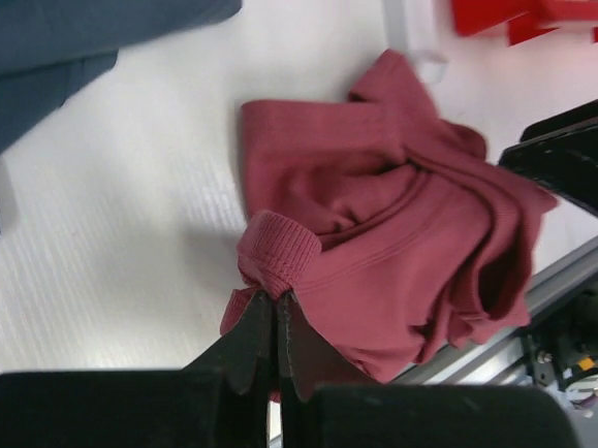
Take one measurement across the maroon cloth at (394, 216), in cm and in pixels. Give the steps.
Actual span ~ 19.6 cm
Edges: (246, 202), (538, 230)
Span in pixels = sqrt((538 - 246)**2 + (230 - 202)**2) = 293 px
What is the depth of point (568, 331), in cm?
41.0
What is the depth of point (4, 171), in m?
0.191
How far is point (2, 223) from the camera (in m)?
0.191
